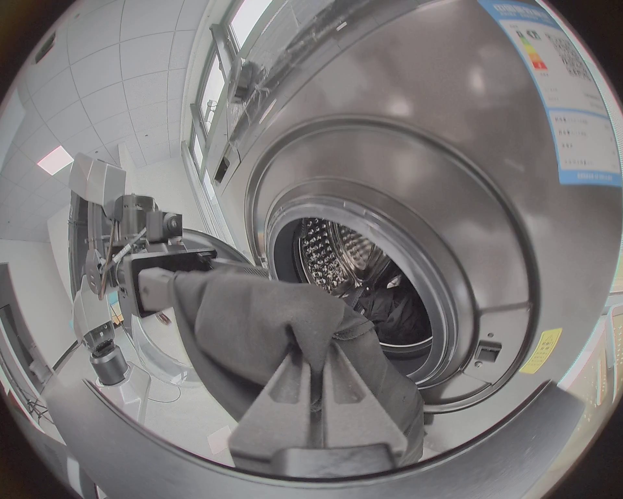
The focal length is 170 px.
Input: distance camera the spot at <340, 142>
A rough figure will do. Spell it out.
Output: Twelve centimetres.
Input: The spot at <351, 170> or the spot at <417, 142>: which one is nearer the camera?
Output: The spot at <417, 142>.
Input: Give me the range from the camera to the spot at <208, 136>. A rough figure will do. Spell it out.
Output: One hundred eighty-five centimetres.
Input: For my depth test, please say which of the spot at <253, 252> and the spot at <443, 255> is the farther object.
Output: The spot at <253, 252>.
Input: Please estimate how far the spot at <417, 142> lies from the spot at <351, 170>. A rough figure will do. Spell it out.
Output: Six centimetres.
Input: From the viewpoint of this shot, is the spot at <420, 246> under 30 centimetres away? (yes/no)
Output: Yes.
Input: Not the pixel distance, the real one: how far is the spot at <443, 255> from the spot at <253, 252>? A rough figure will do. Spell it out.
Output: Thirty-five centimetres.
